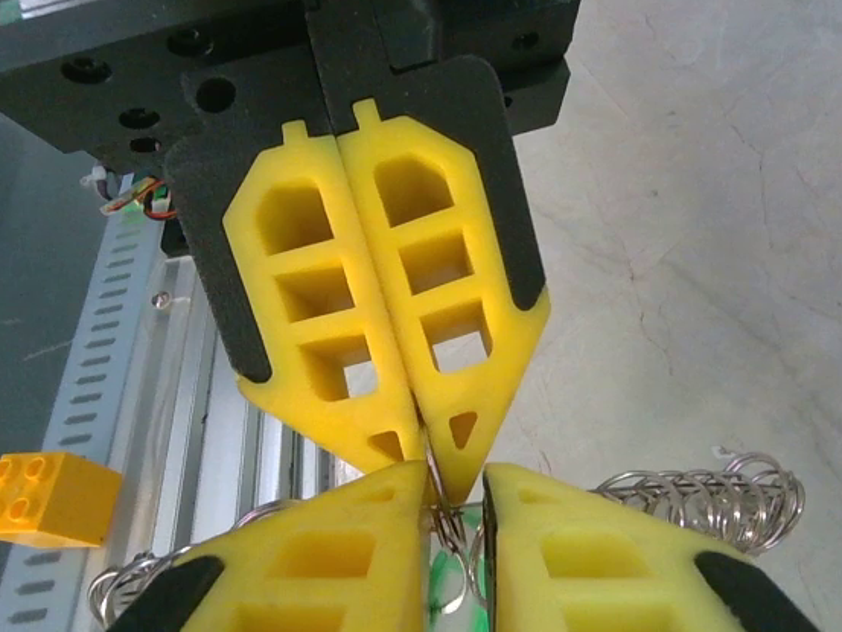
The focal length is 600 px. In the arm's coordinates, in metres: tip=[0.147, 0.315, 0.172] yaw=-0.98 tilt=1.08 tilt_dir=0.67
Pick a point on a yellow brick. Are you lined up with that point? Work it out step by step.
Yellow brick: pixel (49, 498)
Going straight down, the gripper lands at: (460, 496)
Error right in the image ≈ -0.185 m
Error up in the image ≈ 0.037 m
Image right, in the arm's axes = (cos(yaw), sin(yaw)) = (cos(-0.98), sin(-0.98)) = (0.557, -0.830)
Image up, in the arm's axes = (-sin(yaw), cos(yaw)) = (0.830, 0.557)
Move = error right × image right + error up × image up = -0.185 × (0.557, -0.830) + 0.037 × (0.830, 0.557) = (-0.072, 0.174) m
Target = tip + move = (0.147, 0.315) + (-0.072, 0.174) = (0.075, 0.489) m
Length of the move = √((-0.072)² + 0.174²) = 0.188 m
Lined up (within 0.02 m)? 0.188 ≥ 0.02, so no
